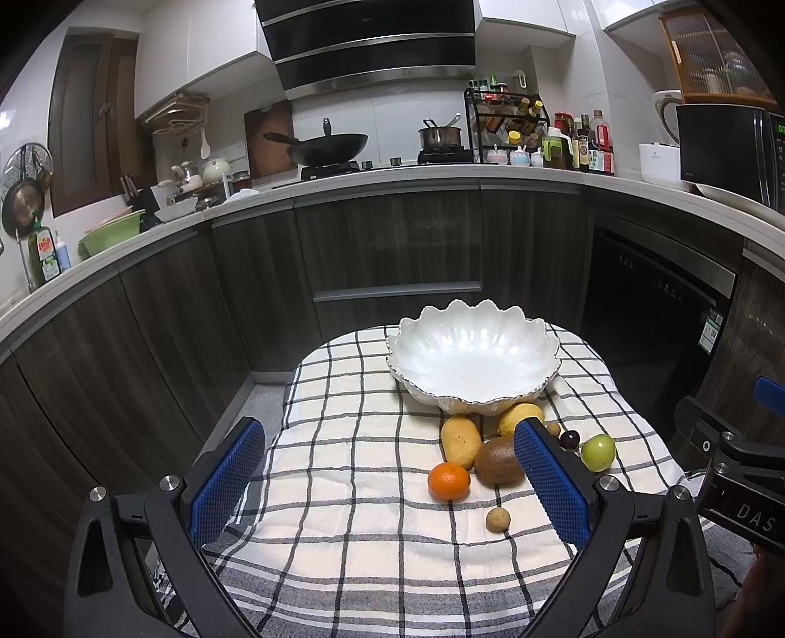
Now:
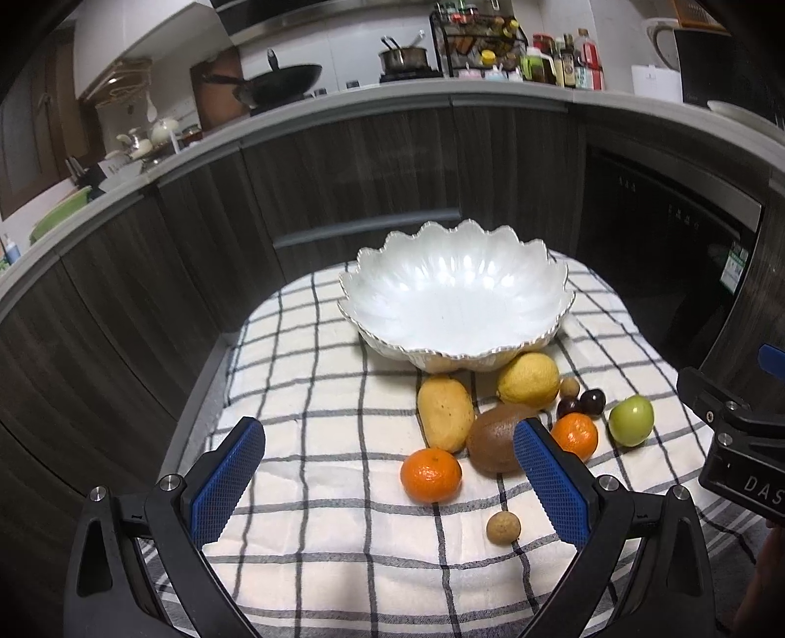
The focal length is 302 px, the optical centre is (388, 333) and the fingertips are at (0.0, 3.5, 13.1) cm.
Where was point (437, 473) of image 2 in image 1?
[454, 476]
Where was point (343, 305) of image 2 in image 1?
[390, 361]
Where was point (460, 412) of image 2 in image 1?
[472, 441]
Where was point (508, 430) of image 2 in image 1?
[503, 449]
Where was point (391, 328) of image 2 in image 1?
[422, 381]
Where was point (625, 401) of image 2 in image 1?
[593, 438]
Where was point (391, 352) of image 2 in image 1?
[425, 397]
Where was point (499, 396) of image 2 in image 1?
[499, 432]
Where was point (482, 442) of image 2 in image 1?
[486, 461]
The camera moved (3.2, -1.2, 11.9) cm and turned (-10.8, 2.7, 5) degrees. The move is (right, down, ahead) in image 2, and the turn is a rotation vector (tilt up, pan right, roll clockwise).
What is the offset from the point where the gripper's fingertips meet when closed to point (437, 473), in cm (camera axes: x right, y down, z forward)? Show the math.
In image 1: (454, 476)
Lens distortion: too large to triangulate
Estimated depth ≈ 20.4 cm
Right of the camera ≈ 3.6 cm
Down from the camera ≈ 10.3 cm
From the fingertips = (right, down, depth) − fingertips = (3.6, 10.3, 20.4) − (0.0, 3.5, 13.1) = (3.6, 6.8, 7.3) cm
Between the fingers? no
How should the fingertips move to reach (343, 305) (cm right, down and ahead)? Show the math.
In image 1: (390, 361)
Lens distortion: small
With the camera's turn undone = (390, 361) rotated by (10.8, -2.7, -5) degrees = (376, 304)
Shift in x = 376 − 343 = 33 px
Pixels from centre = 376 − 388 = -12 px
Depth = (focal length × move right − pixels from centre × move ahead) / shift = (302 × 3.2 − (-12) × 11.9) / 33 = (966.4 − (-142.8)) / 33 = 1109.2 / 33 = 33.6 cm
Right of the camera = (x − centre x) × depth / focal length = (343 − 388) × 33.6 / 302 = -5.0 cm
Down from the camera = (y − centre y) × depth / focal length = (305 − 333) × 33.6 / 302 = -3.1 cm
From the fingertips = (right, down, depth) − fingertips = (-5.0, -3.1, 33.6) − (0.0, 3.5, 13.1) = (-5.0, -6.6, 20.5) cm
Between the fingers? no
